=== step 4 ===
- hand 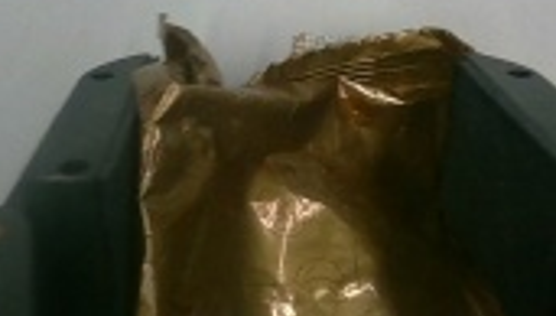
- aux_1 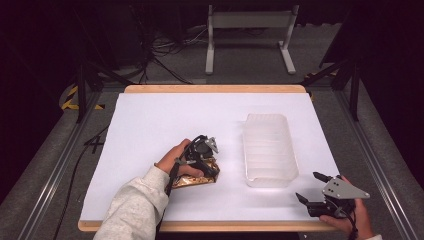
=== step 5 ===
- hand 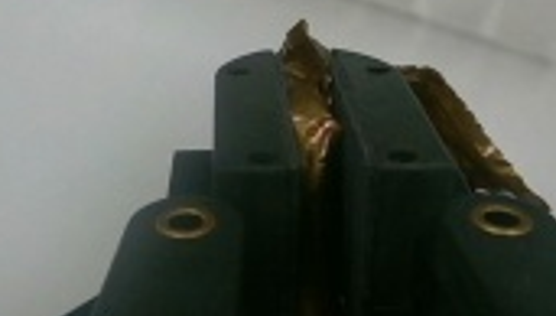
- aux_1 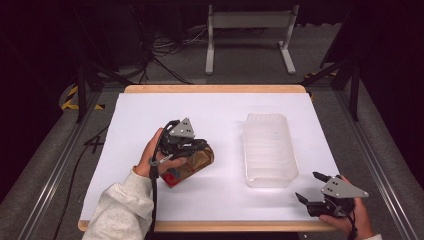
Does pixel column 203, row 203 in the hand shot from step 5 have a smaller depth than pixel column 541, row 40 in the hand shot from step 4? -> Yes
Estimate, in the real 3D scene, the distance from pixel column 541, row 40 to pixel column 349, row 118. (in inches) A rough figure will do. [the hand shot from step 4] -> 2
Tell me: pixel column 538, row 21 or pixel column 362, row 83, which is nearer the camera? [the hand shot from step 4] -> pixel column 362, row 83
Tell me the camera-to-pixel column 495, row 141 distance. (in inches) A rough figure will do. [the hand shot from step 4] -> 3
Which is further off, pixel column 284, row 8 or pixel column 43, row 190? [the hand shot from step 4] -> pixel column 284, row 8
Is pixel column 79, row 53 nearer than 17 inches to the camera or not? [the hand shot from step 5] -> Yes
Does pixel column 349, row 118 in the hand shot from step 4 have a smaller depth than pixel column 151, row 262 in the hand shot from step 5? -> No
